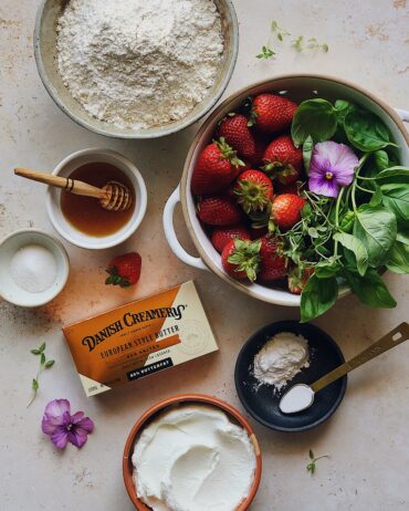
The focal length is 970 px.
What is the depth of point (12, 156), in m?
0.894
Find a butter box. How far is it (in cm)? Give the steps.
Pixel: (139, 339)
Opposite edges: (74, 362), (205, 314)
Size in the image = √((205 − 74)² + (362 − 314)²) = 140 px
True size ≈ 12.7 cm
Depth = focal length × true size / size in the image = 970 × 12.7 / 140 = 88.0 cm
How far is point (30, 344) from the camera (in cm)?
90.6
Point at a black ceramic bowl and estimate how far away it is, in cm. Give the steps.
Pixel: (308, 375)
Opposite edges: (243, 405), (341, 351)
Size in the image = √((341 − 243)² + (405 − 351)²) = 112 px
True size ≈ 10.3 cm
Depth = focal length × true size / size in the image = 970 × 10.3 / 112 = 89.2 cm
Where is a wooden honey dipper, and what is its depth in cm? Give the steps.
Pixel: (105, 194)
Opposite edges: (14, 169), (132, 201)
Size in the image = √((132 − 14)² + (201 − 169)²) = 122 px
True size ≈ 10.8 cm
Depth = focal length × true size / size in the image = 970 × 10.8 / 122 = 85.9 cm
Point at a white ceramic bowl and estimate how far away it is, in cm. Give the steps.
Pixel: (69, 170)
Opposite edges: (77, 246), (115, 153)
Size in the image = √((115 − 77)² + (246 − 153)²) = 100 px
True size ≈ 9.0 cm
Depth = focal length × true size / size in the image = 970 × 9.0 / 100 = 87.3 cm
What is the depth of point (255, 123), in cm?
82.7
